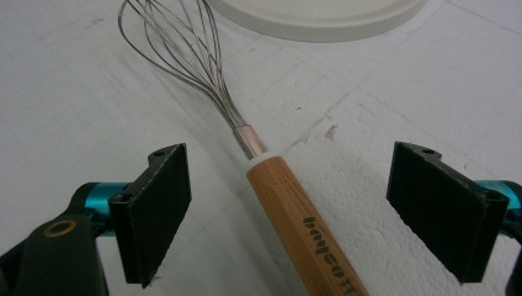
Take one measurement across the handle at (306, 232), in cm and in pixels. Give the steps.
Physical size ≈ 1.9 cm
Endpoints: (284, 246), (323, 222)
Apparent size = √((323 − 284)² + (246 − 222)²) = 46 px
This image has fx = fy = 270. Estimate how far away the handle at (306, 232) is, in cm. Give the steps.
Distance = focal length × physical size / apparent size = 270 × 1.9 / 46 = 11.2 cm
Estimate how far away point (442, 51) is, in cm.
18.4
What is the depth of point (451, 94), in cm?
16.6
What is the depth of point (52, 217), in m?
0.134
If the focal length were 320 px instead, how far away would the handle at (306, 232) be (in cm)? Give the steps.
Distance = focal length × physical size / apparent size = 320 × 1.9 / 46 = 13.2 cm
